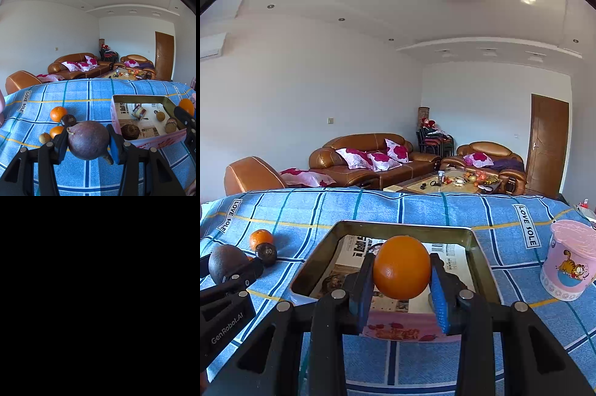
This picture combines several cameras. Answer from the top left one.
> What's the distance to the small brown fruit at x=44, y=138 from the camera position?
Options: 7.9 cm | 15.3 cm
15.3 cm
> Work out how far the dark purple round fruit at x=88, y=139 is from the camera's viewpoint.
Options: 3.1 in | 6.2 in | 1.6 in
3.1 in
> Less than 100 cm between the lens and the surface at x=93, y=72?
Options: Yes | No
No
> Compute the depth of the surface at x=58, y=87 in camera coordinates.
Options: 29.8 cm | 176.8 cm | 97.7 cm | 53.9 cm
29.8 cm
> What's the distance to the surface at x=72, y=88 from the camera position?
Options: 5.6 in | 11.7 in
11.7 in
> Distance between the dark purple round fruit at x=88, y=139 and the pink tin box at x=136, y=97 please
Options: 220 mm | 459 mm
220 mm
